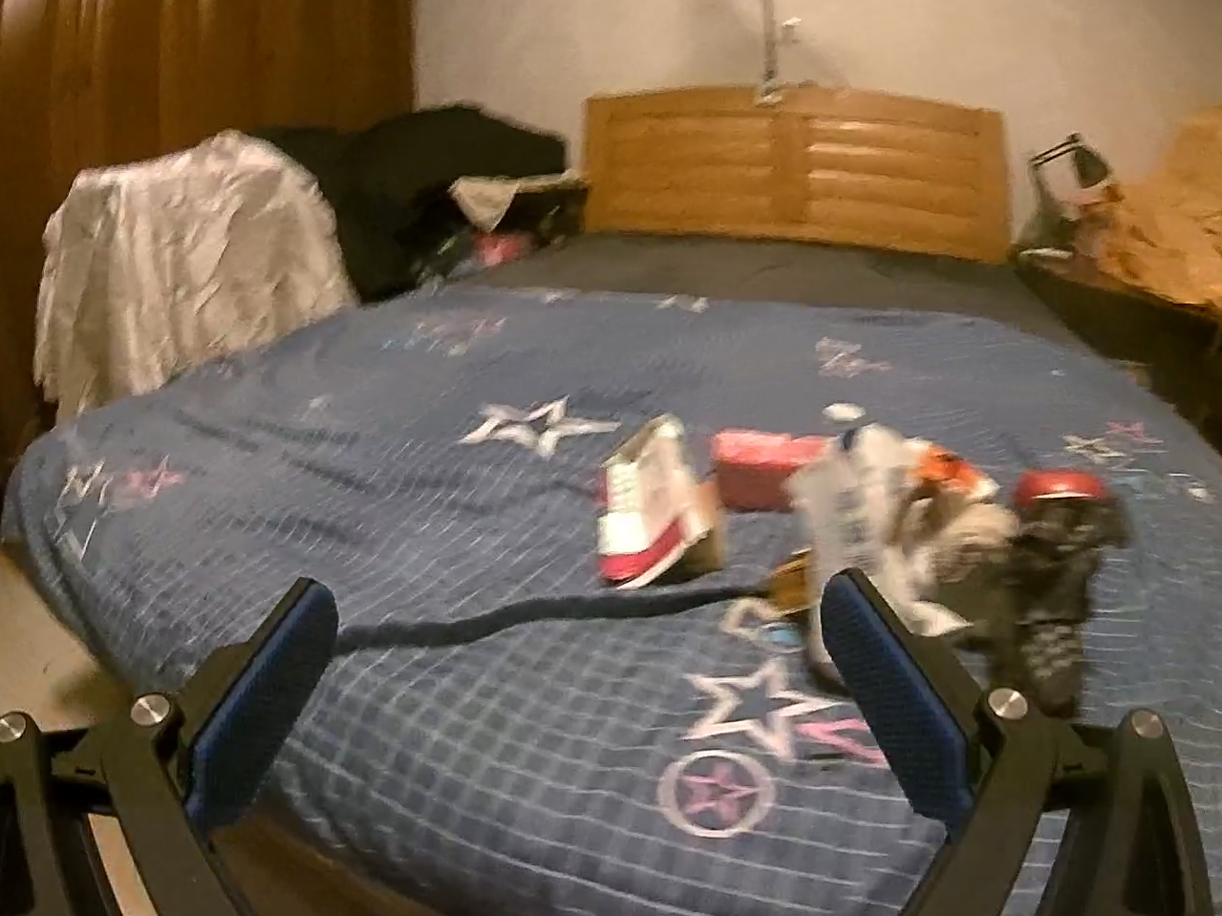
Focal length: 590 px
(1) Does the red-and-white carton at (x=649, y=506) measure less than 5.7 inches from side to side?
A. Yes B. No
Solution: A
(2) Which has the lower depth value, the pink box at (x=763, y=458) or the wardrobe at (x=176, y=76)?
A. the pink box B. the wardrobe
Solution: A
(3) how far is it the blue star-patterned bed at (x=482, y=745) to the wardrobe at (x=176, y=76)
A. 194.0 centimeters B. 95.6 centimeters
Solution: A
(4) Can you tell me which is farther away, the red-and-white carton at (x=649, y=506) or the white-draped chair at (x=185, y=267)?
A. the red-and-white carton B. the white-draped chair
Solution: B
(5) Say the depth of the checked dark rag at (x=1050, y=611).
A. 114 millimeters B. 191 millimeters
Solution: B
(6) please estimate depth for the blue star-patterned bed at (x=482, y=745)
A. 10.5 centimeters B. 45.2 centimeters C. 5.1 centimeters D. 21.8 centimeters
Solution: D
